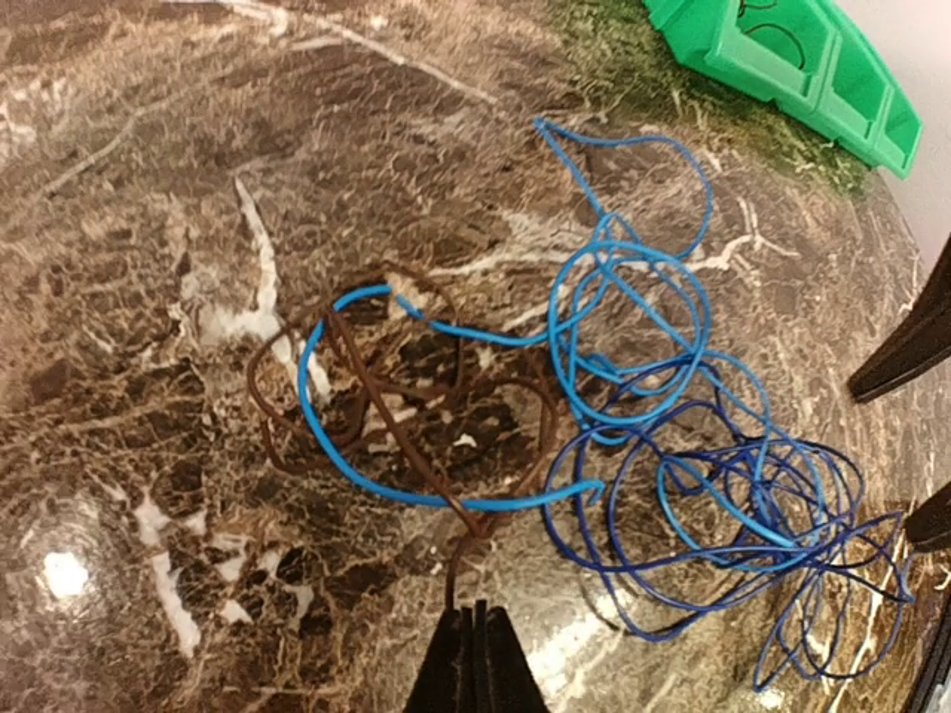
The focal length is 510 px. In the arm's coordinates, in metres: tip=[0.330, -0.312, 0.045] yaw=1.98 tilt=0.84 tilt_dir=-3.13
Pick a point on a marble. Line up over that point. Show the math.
Marble: at (183, 575)
Spot straight below the gripper: (424, 608)
Error right in the picture ~ -0.060 m
Error up in the picture ~ 0.007 m
Picture right, in the arm's axes = (cos(yaw), sin(yaw)) = (cos(1.98), sin(1.98)) = (-0.398, 0.917)
Picture up, in the arm's axes = (-sin(yaw), cos(yaw)) = (-0.917, -0.398)
Move = error right * picture right + error up * picture up = -0.060 * (-0.398, 0.917) + 0.007 * (-0.917, -0.398) = (0.017, -0.058) m
New position = tip + move = (0.330, -0.312) + (0.017, -0.058) = (0.347, -0.370) m
Distance to move = sqrt(0.017**2 + (-0.058)**2) = 0.060 m
Lined up to begin with (within 0.02 m)? 0.060 >= 0.02, so no
